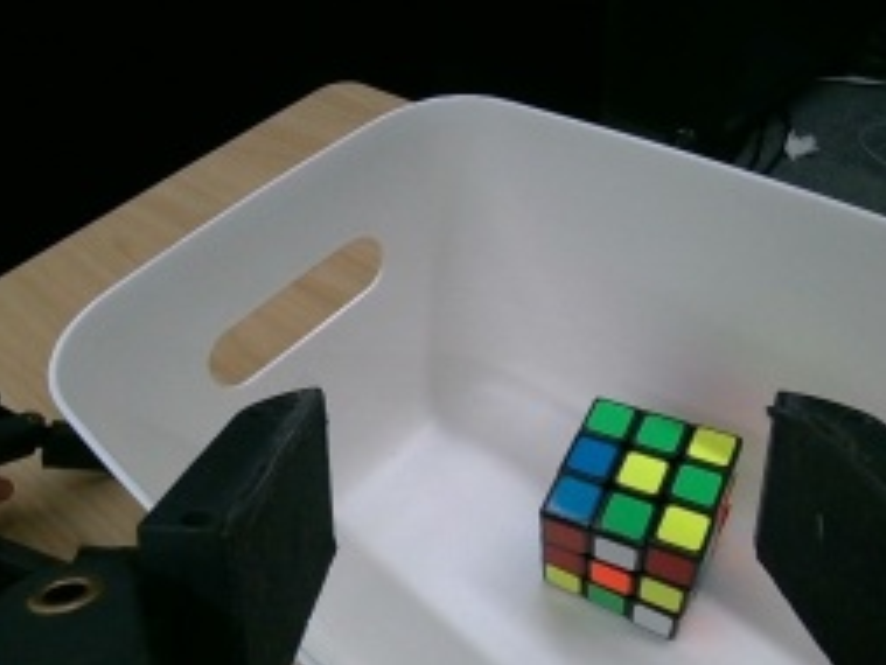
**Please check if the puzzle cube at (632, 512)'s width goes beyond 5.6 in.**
No

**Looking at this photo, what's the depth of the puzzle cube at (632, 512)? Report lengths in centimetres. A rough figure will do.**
Approximately 26 cm

